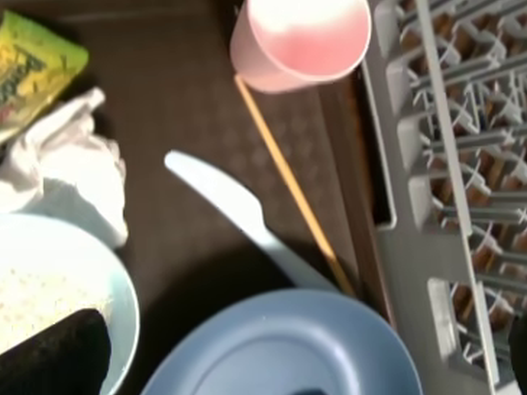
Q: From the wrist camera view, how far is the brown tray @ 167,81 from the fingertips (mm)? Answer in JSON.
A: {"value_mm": 253}
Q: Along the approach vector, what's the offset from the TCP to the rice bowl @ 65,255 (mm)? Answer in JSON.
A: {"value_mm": 144}
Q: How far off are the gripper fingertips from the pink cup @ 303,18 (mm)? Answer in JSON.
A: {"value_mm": 245}
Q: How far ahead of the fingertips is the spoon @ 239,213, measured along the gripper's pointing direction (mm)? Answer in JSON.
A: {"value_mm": 203}
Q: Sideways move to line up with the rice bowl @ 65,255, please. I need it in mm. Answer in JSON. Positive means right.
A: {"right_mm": -138}
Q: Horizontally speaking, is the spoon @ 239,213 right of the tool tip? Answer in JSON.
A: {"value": false}
